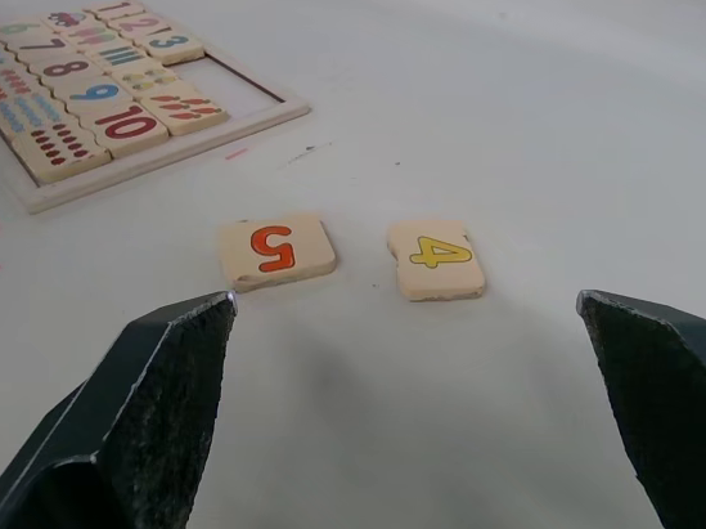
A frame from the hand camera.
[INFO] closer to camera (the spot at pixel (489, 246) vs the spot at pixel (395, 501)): the spot at pixel (395, 501)
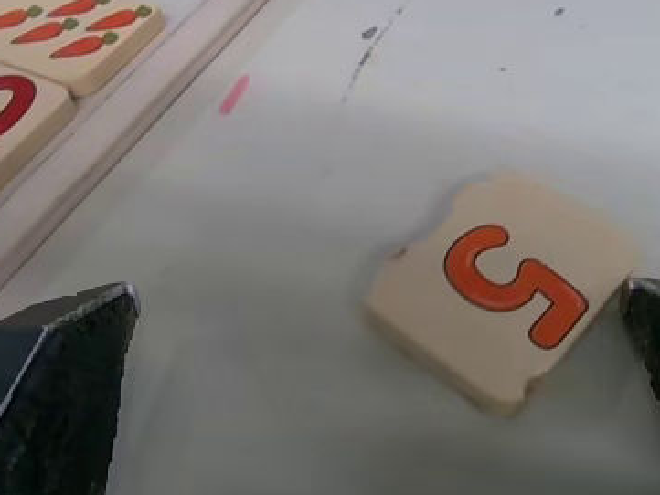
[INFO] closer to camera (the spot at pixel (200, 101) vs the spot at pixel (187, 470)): the spot at pixel (187, 470)
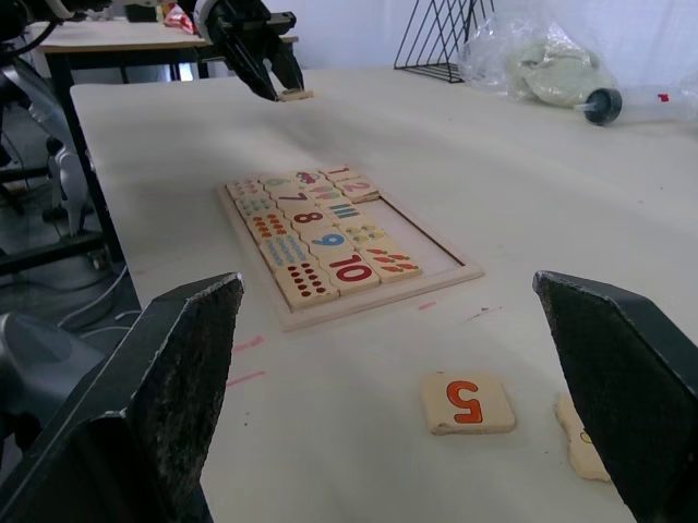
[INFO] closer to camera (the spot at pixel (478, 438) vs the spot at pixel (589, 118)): the spot at pixel (478, 438)
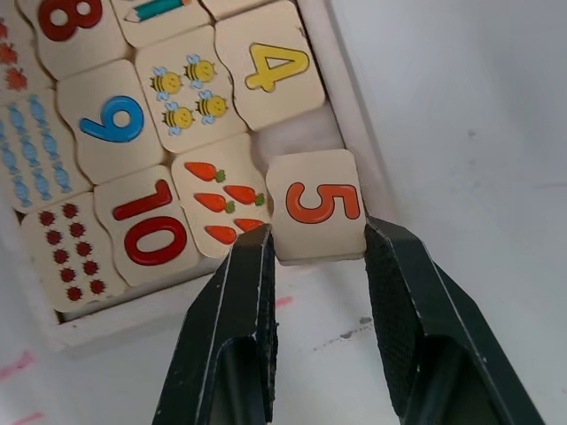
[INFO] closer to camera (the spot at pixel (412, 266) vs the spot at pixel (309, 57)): the spot at pixel (412, 266)
